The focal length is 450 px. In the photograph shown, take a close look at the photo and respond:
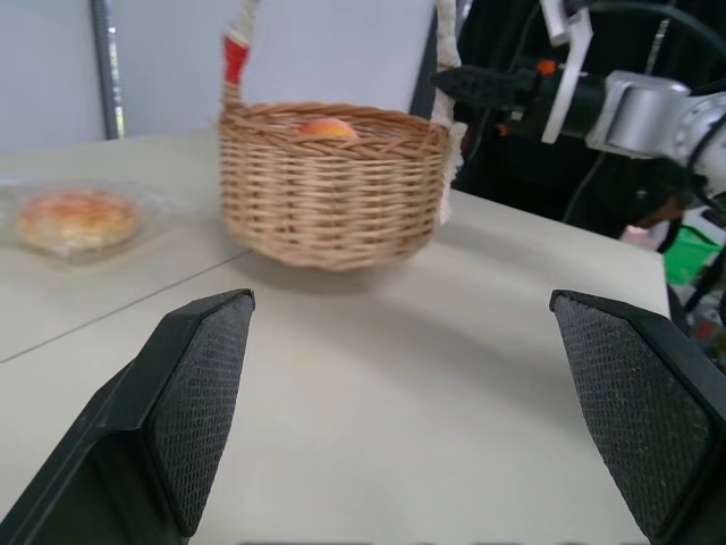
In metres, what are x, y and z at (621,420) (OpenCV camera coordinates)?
(0.044, 0.025, 0.076)

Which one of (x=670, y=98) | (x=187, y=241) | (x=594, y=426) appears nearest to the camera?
(x=594, y=426)

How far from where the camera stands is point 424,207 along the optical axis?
0.351m

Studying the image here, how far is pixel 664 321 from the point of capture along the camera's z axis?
2.95 inches

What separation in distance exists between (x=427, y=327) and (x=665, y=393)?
292 mm

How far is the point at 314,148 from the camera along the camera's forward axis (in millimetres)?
298

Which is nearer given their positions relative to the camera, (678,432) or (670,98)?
(678,432)

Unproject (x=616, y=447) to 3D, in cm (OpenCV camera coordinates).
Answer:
(4.4, 3.0, 7.8)

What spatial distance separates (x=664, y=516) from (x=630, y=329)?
2.8 cm

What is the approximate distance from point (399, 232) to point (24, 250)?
1.043ft

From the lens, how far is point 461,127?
1.194 feet

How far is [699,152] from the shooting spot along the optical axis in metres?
0.307

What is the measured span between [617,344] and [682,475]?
2.2 cm

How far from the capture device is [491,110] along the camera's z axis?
1.148 feet

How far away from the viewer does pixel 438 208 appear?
0.374 m

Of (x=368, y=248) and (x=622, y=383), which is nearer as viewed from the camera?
(x=622, y=383)

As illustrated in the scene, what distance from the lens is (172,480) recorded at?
0.063m

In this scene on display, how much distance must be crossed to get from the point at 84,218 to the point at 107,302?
10.4 centimetres

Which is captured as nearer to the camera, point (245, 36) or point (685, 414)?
point (685, 414)

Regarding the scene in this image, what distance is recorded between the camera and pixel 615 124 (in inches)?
13.13

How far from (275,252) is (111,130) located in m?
0.757

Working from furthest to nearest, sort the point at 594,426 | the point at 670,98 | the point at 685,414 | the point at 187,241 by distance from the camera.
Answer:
the point at 187,241
the point at 670,98
the point at 594,426
the point at 685,414

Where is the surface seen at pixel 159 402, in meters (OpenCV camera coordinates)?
(-0.028, 0.017, 0.060)
